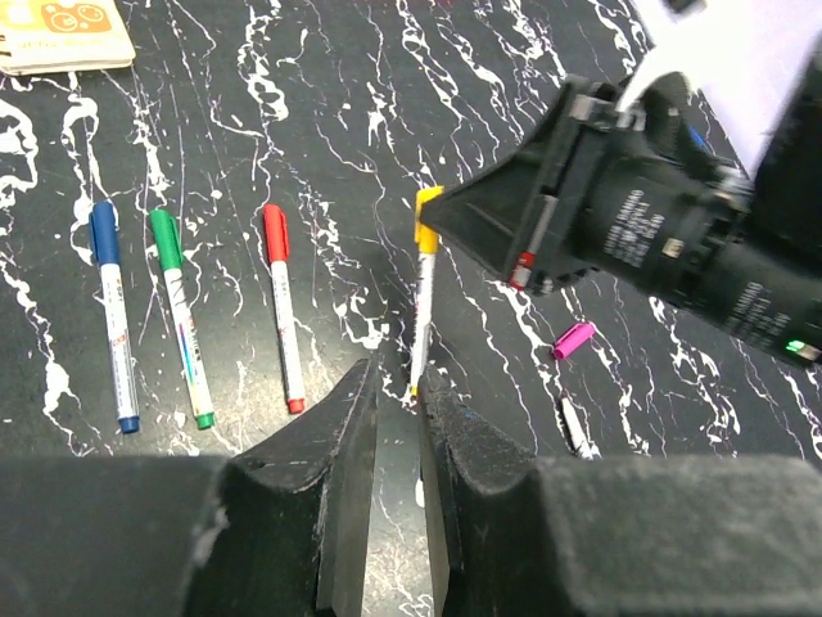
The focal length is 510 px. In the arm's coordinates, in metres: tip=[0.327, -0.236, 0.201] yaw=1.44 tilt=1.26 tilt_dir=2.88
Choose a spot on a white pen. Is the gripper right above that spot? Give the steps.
White pen: at (427, 237)
Spot straight below the gripper: (285, 441)
Error right in the image ≈ 0.064 m
Error up in the image ≈ 0.118 m
Image right, in the arm's axes = (cos(yaw), sin(yaw)) = (cos(1.44), sin(1.44)) = (0.130, 0.991)
Image up, in the arm's axes = (-sin(yaw), cos(yaw)) = (-0.991, 0.130)
Move = error right × image right + error up × image up = 0.064 × (0.130, 0.991) + 0.118 × (-0.991, 0.130) = (-0.109, 0.079) m
Goal = tip + move = (0.327, -0.236) + (-0.109, 0.079) = (0.218, -0.157) m
Length of the move = √((-0.109)² + 0.079²) = 0.135 m
Lined up (within 0.02 m)? 0.135 ≥ 0.02, so no
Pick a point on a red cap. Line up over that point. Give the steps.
Red cap: at (275, 224)
Spot straight below the gripper: (285, 441)
Error right in the image ≈ -0.021 m
Error up in the image ≈ 0.143 m
Image right, in the arm's axes = (cos(yaw), sin(yaw)) = (cos(1.44), sin(1.44)) = (0.130, 0.991)
Image up, in the arm's axes = (-sin(yaw), cos(yaw)) = (-0.991, 0.130)
Move = error right × image right + error up × image up = -0.021 × (0.130, 0.991) + 0.143 × (-0.991, 0.130) = (-0.144, -0.002) m
Goal = tip + move = (0.327, -0.236) + (-0.144, -0.002) = (0.183, -0.238) m
Length of the move = √((-0.144)² + (-0.002)²) = 0.144 m
Lined up before the move (within 0.02 m)? 0.144 ≥ 0.02, so no
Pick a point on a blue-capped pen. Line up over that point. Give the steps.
Blue-capped pen: at (104, 228)
Spot straight below the gripper: (285, 441)
Error right in the image ≈ -0.122 m
Error up in the image ≈ 0.119 m
Image right, in the arm's axes = (cos(yaw), sin(yaw)) = (cos(1.44), sin(1.44)) = (0.130, 0.991)
Image up, in the arm's axes = (-sin(yaw), cos(yaw)) = (-0.991, 0.130)
Move = error right × image right + error up × image up = -0.122 × (0.130, 0.991) + 0.119 × (-0.991, 0.130) = (-0.134, -0.105) m
Goal = tip + move = (0.327, -0.236) + (-0.134, -0.105) = (0.193, -0.341) m
Length of the move = √((-0.134)² + (-0.105)²) = 0.170 m
Lined up before the move (within 0.02 m)? 0.170 ≥ 0.02, so no
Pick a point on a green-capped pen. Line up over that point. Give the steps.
Green-capped pen: at (163, 225)
Spot straight below the gripper: (285, 441)
Error right in the image ≈ -0.089 m
Error up in the image ≈ 0.127 m
Image right, in the arm's axes = (cos(yaw), sin(yaw)) = (cos(1.44), sin(1.44)) = (0.130, 0.991)
Image up, in the arm's axes = (-sin(yaw), cos(yaw)) = (-0.991, 0.130)
Move = error right × image right + error up × image up = -0.089 × (0.130, 0.991) + 0.127 × (-0.991, 0.130) = (-0.137, -0.072) m
Goal = tip + move = (0.327, -0.236) + (-0.137, -0.072) = (0.190, -0.308) m
Length of the move = √((-0.137)² + (-0.072)²) = 0.155 m
Lined up before the move (within 0.02 m)? 0.155 ≥ 0.02, so no
